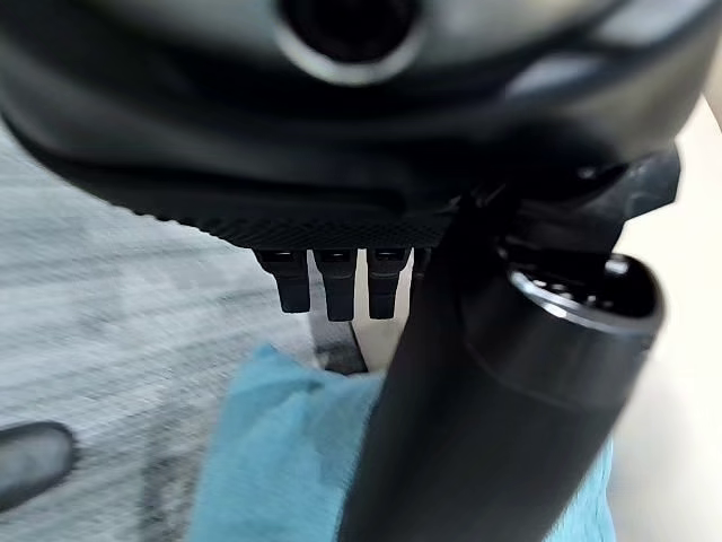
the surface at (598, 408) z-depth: 7 cm
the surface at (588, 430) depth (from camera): 7 cm
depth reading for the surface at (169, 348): 50 cm
